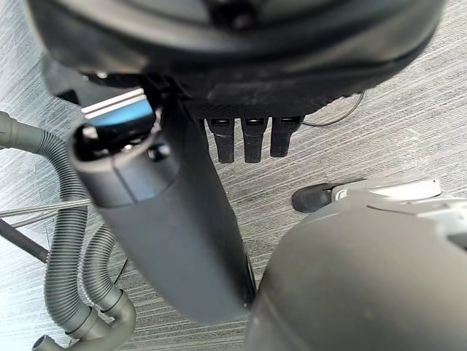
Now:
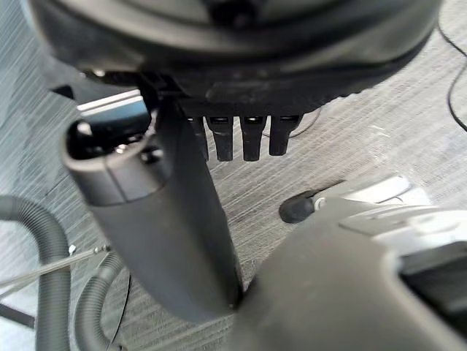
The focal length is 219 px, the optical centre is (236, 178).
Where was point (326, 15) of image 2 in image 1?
on the gripper
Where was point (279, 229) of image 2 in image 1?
[288, 215]
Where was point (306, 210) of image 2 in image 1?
[321, 202]
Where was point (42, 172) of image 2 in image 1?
[67, 118]
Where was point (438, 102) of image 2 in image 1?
out of view
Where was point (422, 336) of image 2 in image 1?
out of view
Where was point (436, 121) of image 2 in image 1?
out of view
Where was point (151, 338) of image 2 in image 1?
[146, 292]
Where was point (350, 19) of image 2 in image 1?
on the gripper
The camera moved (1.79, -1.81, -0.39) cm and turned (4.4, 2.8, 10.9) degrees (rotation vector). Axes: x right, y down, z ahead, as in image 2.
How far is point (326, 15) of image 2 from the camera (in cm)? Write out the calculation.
Same point in image 1: it moves with the camera, so can't triangulate
Depth by eye ≈ 4.1 cm
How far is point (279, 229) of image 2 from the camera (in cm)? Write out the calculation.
Same point in image 1: (288, 215)
Lens distortion: small
Corrected for the turn = (288, 215) rotated by (-4.4, -2.8, -10.9) degrees = (285, 222)
Shift in y = 222 − 229 = -7 px, too small to triangulate
Depth by eye ≈ 61.9 cm
